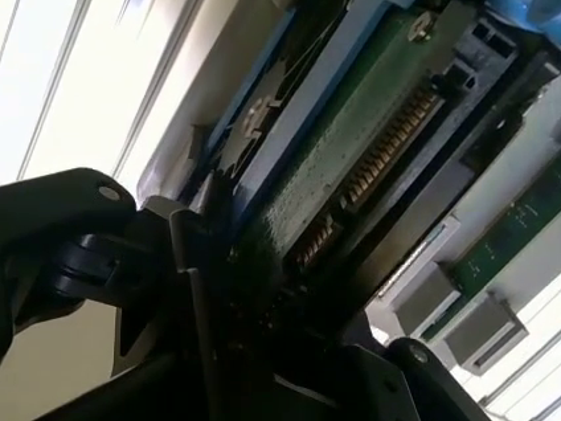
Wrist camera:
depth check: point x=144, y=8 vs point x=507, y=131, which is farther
Point x=144, y=8, I'd say.

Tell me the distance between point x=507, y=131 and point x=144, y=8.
Roughly 16.3 cm.

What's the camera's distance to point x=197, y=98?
I'd estimate 22.7 cm.

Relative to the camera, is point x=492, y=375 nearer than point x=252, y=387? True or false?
False.

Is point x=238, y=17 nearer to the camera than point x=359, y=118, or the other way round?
The closer one is point x=359, y=118.

